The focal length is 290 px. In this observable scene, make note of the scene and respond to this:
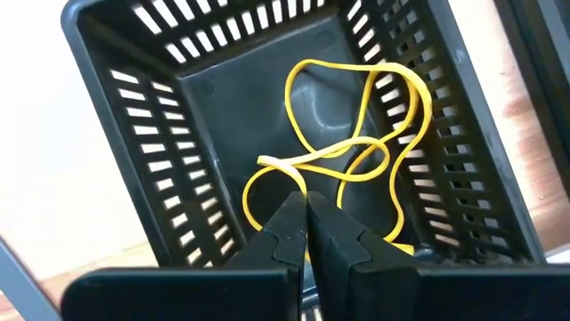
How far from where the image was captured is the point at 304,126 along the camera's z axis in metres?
0.142

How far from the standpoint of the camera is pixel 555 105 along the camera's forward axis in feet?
0.439

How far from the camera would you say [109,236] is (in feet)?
0.483

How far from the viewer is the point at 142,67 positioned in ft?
0.385

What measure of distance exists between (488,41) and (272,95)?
110 mm

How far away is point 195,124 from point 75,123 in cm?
6.3

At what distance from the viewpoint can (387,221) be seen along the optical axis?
144mm

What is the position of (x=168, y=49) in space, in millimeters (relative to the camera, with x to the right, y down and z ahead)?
(-49, -47, 124)

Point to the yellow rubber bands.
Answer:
[356,160]

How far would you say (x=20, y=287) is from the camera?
0.483 ft

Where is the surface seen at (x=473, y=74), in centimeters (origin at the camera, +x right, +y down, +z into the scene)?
(5.9, -2.6, 9.0)

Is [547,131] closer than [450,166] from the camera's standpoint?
No

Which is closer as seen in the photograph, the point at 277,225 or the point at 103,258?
the point at 277,225

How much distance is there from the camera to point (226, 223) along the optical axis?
138 mm

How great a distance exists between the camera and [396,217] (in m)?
0.143

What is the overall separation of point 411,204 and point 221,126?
3.96 inches

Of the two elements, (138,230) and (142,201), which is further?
(138,230)

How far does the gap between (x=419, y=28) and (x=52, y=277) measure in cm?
20.2
